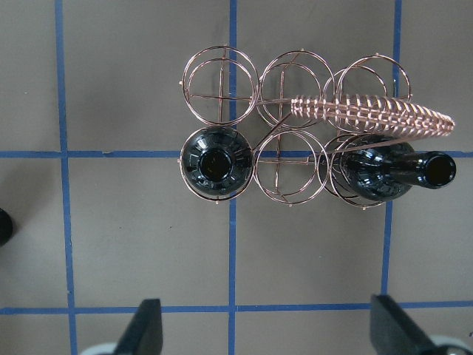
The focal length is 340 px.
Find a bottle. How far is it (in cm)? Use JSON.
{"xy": [380, 173], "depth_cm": 33.2}
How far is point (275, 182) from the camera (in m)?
0.509
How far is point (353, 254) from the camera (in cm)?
52.6
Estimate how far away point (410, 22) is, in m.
0.491
